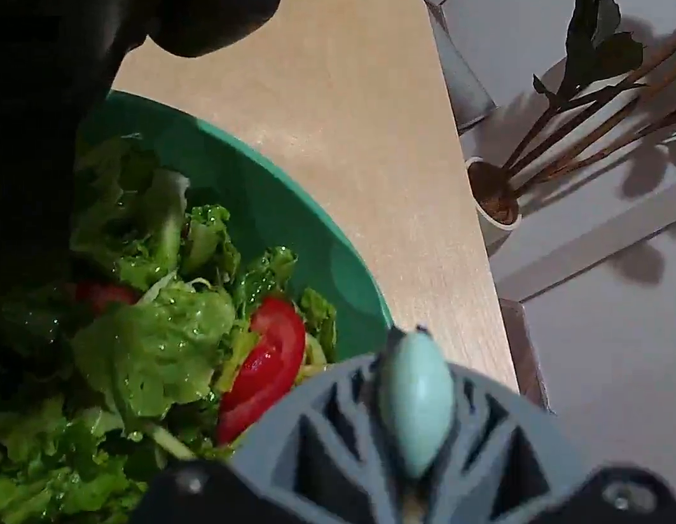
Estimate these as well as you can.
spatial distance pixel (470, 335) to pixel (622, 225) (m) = 1.19
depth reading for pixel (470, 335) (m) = 0.41
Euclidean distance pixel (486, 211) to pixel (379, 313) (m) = 1.33
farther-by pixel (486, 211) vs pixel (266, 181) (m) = 1.28
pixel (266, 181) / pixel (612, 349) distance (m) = 1.50
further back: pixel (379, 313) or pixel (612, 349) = pixel (612, 349)
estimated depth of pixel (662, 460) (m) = 1.38
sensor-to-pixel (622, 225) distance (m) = 1.43
